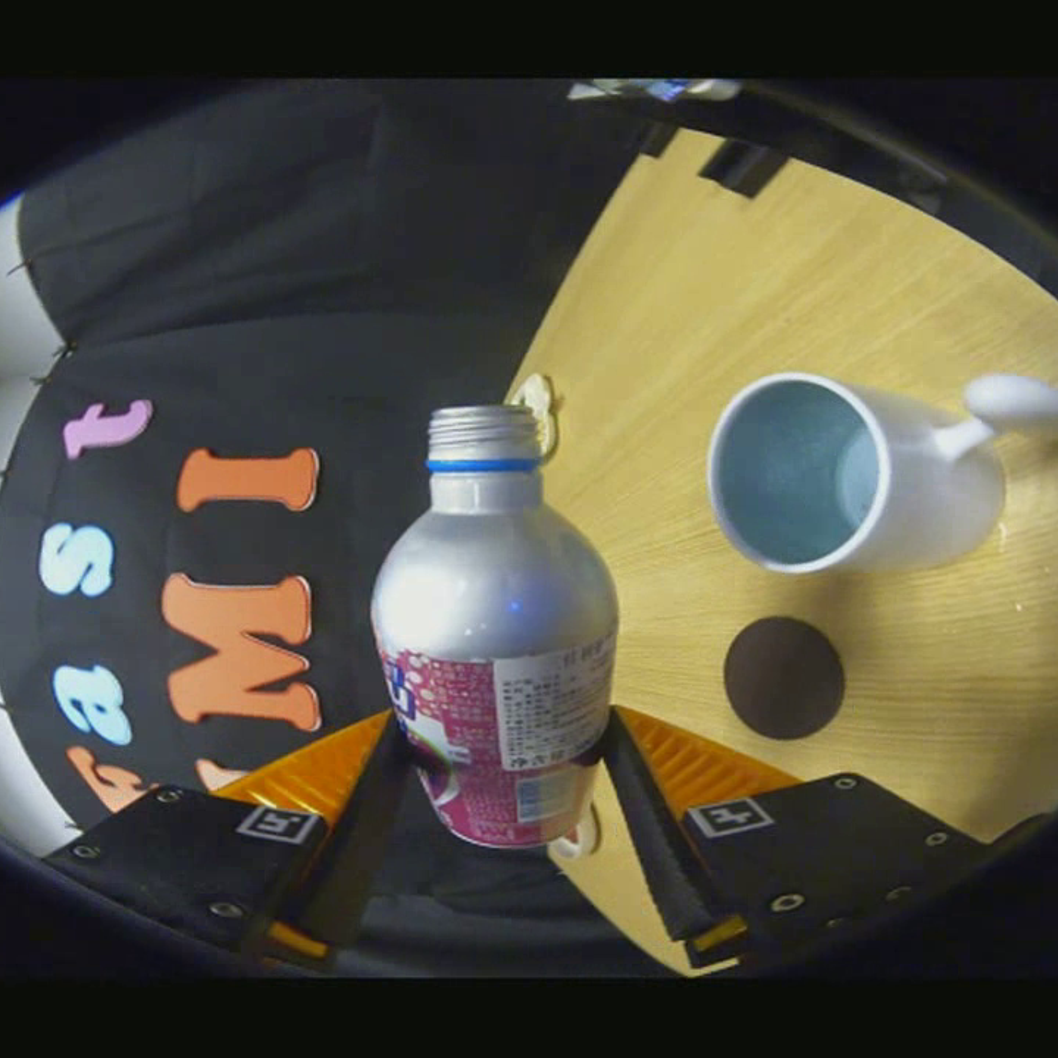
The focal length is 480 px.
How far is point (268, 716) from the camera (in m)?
0.607
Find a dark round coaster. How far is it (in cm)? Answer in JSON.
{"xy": [779, 659], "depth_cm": 17.6}
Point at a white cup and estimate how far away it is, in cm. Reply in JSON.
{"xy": [877, 516], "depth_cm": 7.3}
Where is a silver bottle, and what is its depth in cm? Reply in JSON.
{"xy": [492, 592], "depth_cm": 9.7}
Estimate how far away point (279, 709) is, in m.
0.612
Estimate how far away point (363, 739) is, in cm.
11.6
